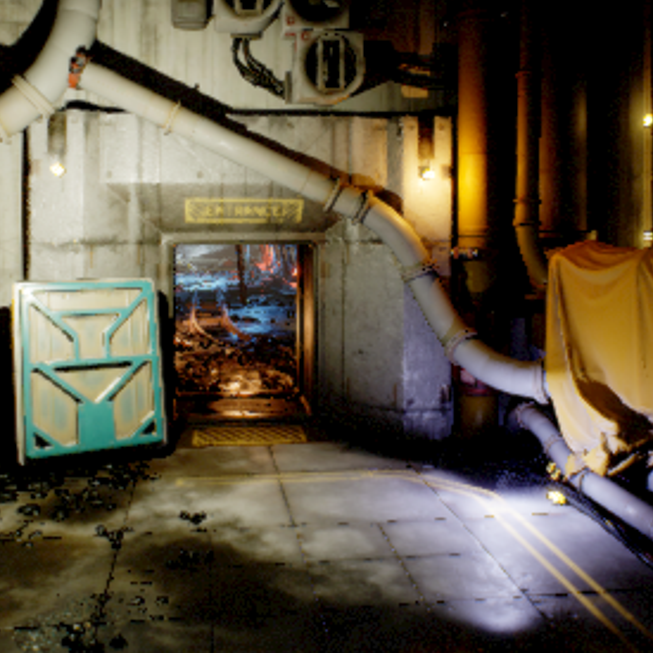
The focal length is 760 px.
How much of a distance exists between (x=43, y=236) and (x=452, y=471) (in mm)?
5374

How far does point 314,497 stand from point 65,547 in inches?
94.6

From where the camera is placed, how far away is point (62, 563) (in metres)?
6.20

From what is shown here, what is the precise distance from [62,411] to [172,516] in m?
2.06

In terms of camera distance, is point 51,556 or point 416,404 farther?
point 416,404

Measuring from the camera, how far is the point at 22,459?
819cm

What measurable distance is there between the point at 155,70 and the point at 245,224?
2252 millimetres

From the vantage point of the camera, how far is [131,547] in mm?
6529

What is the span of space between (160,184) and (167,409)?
2.92 meters

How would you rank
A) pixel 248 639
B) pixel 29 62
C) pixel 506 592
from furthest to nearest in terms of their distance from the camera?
pixel 29 62
pixel 506 592
pixel 248 639

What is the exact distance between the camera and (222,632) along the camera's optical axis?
524cm

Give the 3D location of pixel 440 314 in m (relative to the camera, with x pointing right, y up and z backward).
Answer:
(1.33, 0.18, -9.07)

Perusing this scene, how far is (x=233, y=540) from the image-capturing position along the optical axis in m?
6.70

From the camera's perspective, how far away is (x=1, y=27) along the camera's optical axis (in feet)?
28.7

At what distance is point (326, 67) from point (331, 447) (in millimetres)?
4613

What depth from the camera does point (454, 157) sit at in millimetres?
9890

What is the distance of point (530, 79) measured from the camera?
28.5ft

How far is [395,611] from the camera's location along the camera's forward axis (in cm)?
556

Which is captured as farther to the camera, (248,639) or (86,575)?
(86,575)

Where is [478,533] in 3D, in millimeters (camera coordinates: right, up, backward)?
(1307, -1748, -6935)

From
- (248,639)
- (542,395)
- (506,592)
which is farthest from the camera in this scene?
(542,395)

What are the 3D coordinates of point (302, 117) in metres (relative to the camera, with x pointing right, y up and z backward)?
(-0.30, 2.62, -9.20)

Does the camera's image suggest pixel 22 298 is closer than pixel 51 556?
No
